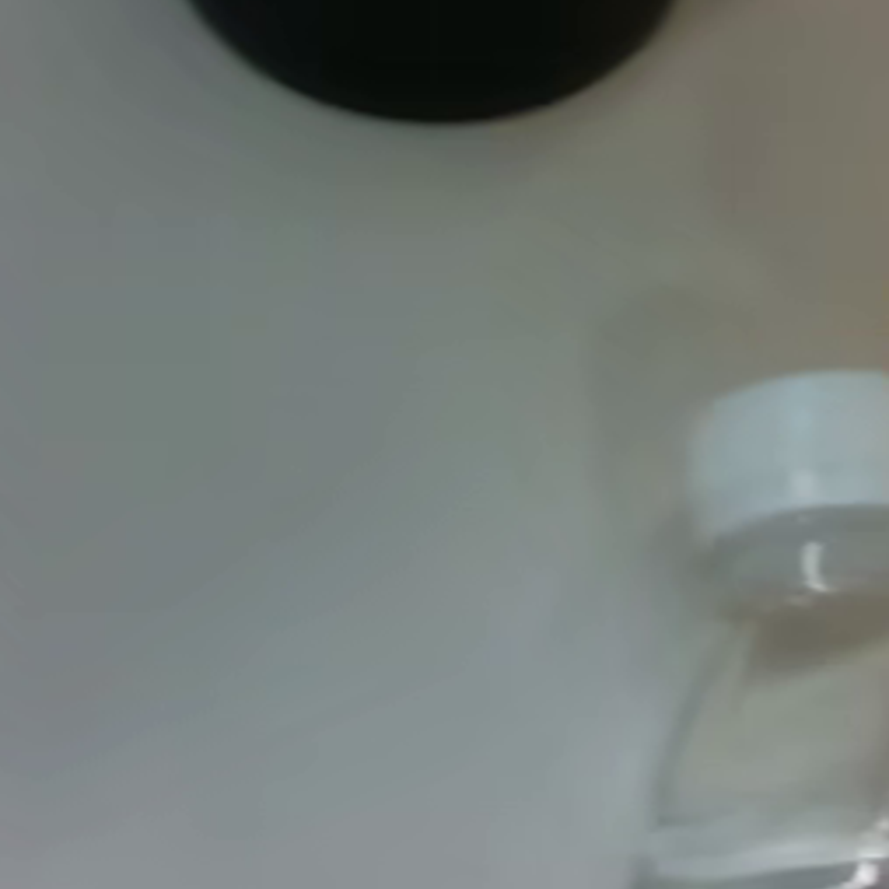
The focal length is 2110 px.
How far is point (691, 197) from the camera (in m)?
0.30
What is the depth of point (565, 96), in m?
0.30
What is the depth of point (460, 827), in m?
0.26
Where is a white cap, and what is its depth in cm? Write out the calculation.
Location: (813, 439)
Opposite edges: (816, 377), (828, 505)
Apparent size = √((828 - 816)² + (505 - 377)²) = 129 px
Physical size ≈ 1.5 cm
Distance from the camera = focal length · physical size / apparent size = 2110 · 1.5 / 129 = 24.5 cm
